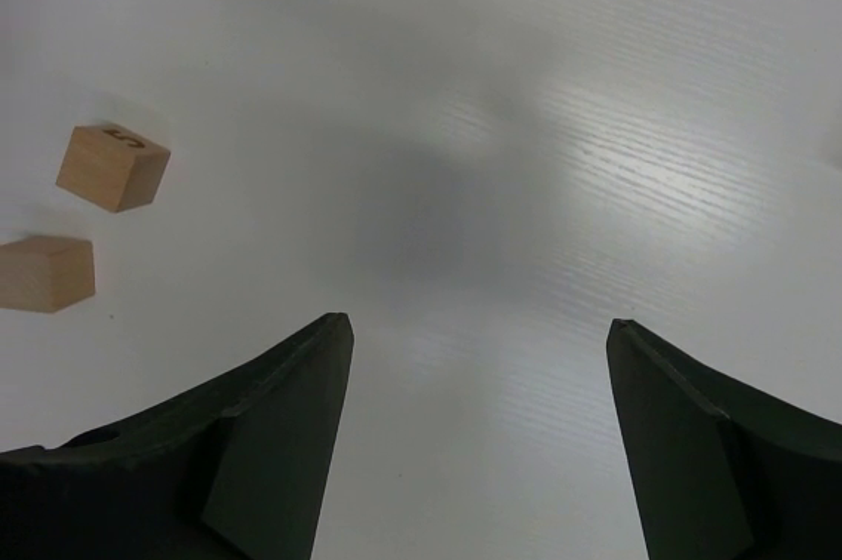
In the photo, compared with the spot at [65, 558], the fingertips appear higher.
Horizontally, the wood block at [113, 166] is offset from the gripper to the left.
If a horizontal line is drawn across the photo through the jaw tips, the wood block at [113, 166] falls above it.
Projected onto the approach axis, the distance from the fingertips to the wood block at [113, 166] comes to 11.8 cm.
